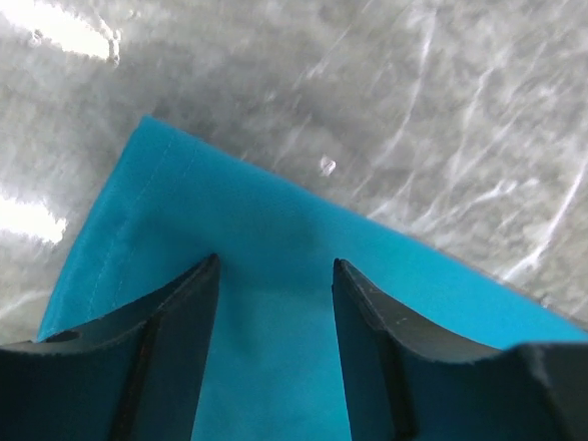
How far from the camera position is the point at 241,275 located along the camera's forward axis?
0.510 feet

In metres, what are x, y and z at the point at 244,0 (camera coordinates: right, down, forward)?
(-0.016, -0.073, 0.129)

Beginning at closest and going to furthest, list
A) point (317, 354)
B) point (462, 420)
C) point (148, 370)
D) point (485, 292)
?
point (462, 420), point (148, 370), point (317, 354), point (485, 292)

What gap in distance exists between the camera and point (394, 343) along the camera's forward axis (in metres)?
0.07

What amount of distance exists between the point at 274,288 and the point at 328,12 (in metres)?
0.11

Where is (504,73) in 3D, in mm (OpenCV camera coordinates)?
(95, -66, 176)

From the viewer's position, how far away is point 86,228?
0.13 meters

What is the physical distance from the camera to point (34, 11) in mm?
110

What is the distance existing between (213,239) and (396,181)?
82 mm

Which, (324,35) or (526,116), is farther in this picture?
(526,116)

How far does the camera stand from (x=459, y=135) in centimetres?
17.7

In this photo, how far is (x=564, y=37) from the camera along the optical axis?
18.2cm

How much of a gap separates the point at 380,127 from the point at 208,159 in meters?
0.07

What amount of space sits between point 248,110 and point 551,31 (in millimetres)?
147

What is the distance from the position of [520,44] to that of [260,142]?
12.7 centimetres

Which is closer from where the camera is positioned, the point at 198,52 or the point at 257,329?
the point at 198,52

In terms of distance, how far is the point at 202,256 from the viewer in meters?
0.15

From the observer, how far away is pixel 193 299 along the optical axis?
11.5 cm

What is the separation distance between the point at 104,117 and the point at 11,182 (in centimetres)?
3.5

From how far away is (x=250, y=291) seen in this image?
0.16 metres

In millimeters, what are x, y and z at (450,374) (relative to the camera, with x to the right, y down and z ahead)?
(18, 18, 46)

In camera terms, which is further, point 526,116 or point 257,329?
point 526,116

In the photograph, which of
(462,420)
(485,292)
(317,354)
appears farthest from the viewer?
(485,292)
